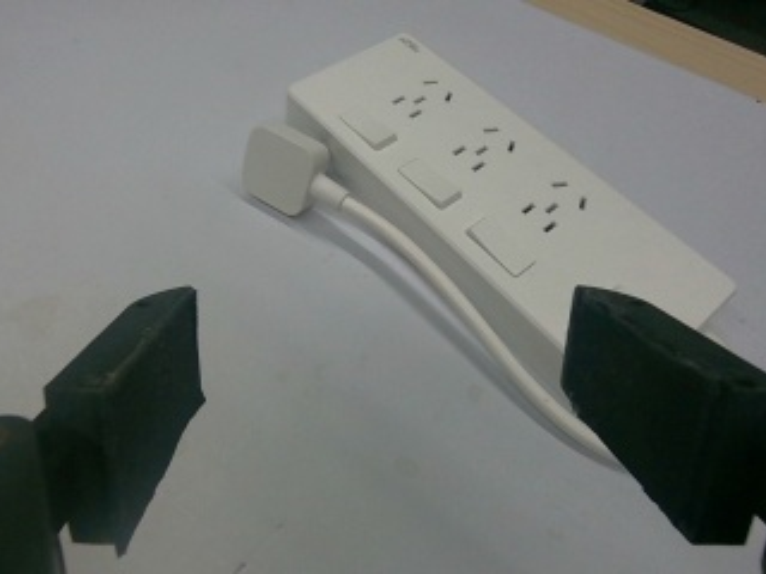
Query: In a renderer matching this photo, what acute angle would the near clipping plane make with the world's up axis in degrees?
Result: 58
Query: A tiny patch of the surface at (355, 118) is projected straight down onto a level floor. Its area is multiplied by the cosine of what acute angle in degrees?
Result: 5
